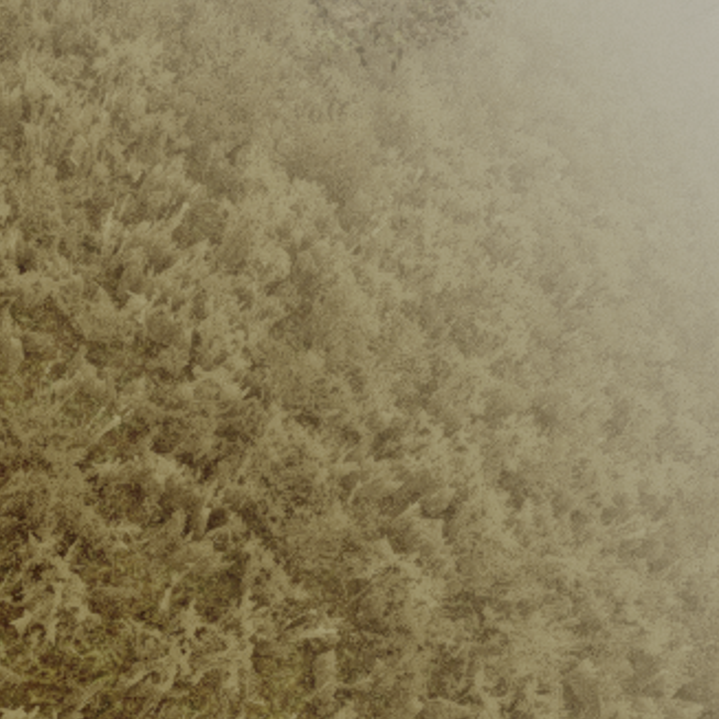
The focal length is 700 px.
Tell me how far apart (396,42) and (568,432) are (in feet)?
15.5

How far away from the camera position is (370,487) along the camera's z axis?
17.0 feet

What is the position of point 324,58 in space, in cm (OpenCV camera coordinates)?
(-37, -349, 834)

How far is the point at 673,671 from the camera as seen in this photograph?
19.0 ft

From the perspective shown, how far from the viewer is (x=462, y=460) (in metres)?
6.13

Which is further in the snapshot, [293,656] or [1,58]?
[1,58]

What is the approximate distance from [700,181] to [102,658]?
14246 mm

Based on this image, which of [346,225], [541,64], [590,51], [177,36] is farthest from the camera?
[590,51]

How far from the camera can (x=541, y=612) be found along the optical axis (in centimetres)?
521

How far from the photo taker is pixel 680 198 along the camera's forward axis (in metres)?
13.3

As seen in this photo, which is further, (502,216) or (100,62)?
(502,216)

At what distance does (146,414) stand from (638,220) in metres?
9.19

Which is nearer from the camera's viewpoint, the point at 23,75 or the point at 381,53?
the point at 23,75

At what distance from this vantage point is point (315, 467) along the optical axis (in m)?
4.43

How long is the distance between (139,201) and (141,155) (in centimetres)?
43

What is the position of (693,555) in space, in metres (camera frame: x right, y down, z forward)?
(3.23, 1.89, 6.49)

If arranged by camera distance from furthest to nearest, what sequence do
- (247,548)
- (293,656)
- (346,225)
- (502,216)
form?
(502,216)
(346,225)
(293,656)
(247,548)

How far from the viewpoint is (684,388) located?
8207mm

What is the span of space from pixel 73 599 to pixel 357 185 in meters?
4.65

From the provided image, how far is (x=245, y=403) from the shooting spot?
189 inches

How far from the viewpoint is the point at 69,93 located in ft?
18.2

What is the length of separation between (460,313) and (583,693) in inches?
137

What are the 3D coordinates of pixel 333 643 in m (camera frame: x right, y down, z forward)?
(-0.15, 1.81, 4.46)
